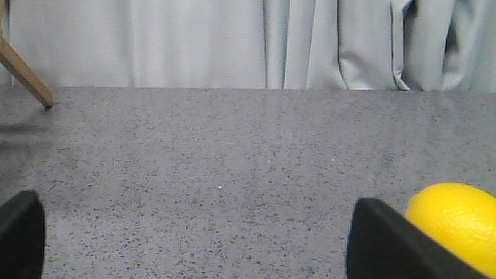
Tell the distance of the fingers tips to the lemon. 29.9 cm
